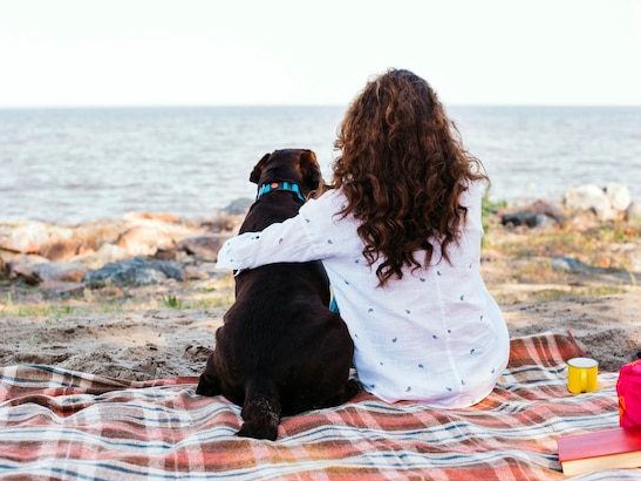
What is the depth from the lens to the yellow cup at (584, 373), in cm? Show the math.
Opposite edges: (582, 357), (582, 393)
Physical size across the line of sight ≈ 20.0 cm
Size in the image = 393 − 357 = 36 px
Focal length ≈ 760 px
Distance from the camera = focal length × physical size / size in the image = 760 × 20.0 / 36 = 422.2 cm
